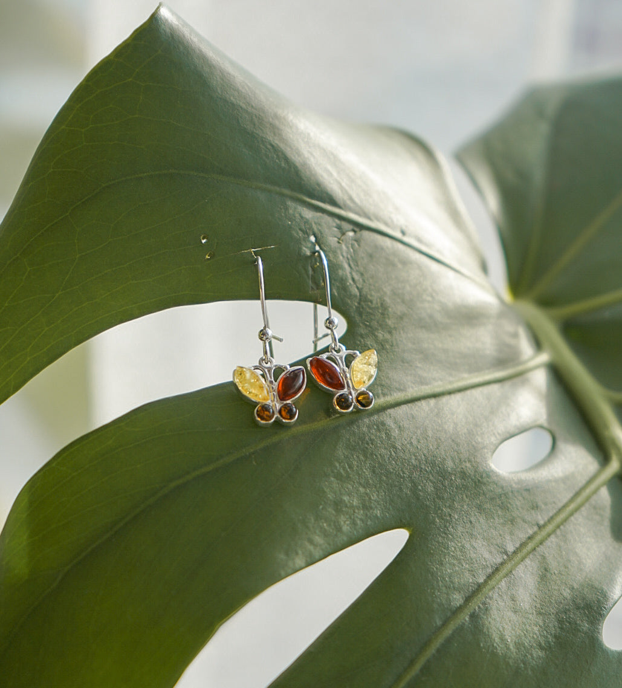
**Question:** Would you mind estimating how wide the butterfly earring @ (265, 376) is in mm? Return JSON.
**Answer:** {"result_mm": 13}

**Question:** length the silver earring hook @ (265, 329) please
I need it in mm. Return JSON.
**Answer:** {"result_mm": 21}

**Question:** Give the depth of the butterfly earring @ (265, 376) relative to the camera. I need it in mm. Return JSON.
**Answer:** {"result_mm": 179}

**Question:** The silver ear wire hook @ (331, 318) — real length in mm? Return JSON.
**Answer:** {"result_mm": 22}

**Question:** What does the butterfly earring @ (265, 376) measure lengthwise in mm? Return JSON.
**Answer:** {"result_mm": 31}

